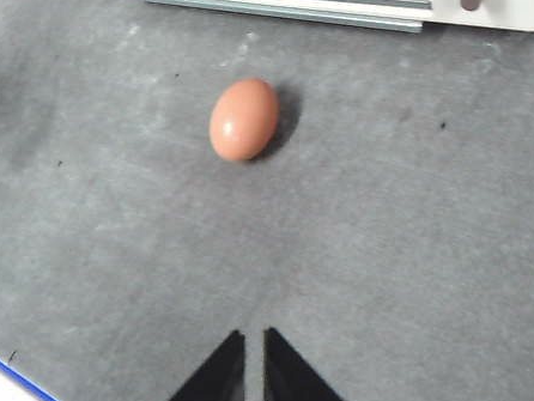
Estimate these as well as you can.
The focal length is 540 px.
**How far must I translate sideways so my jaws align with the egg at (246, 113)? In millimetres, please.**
left 4

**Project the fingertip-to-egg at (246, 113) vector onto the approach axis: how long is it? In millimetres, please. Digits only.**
244

